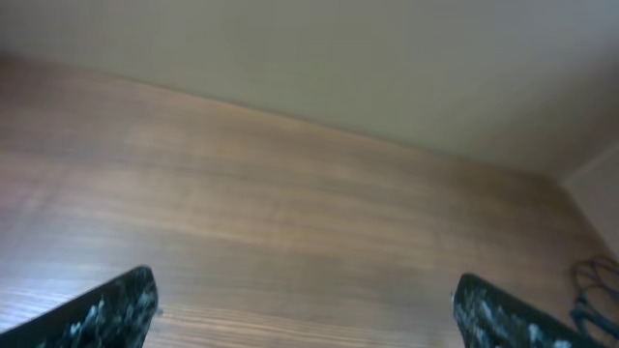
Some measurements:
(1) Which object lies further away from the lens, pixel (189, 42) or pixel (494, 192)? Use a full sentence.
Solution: Between pixel (189, 42) and pixel (494, 192), the greater distance from the camera belongs to pixel (494, 192).
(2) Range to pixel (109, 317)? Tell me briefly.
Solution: Judging by eye, pixel (109, 317) is 7.4 centimetres from the camera.
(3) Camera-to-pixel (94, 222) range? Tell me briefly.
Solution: Pixel (94, 222) sits 49.7 centimetres from the camera.
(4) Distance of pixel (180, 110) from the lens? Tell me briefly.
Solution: Pixel (180, 110) has a depth from the camera of 72.1 centimetres.
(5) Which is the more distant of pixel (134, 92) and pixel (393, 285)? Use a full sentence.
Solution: Of pixel (134, 92) and pixel (393, 285), the camera is farther from pixel (134, 92).
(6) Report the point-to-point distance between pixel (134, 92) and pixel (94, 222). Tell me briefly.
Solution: The straight-line distance between pixel (134, 92) and pixel (94, 222) is 35.2 centimetres.
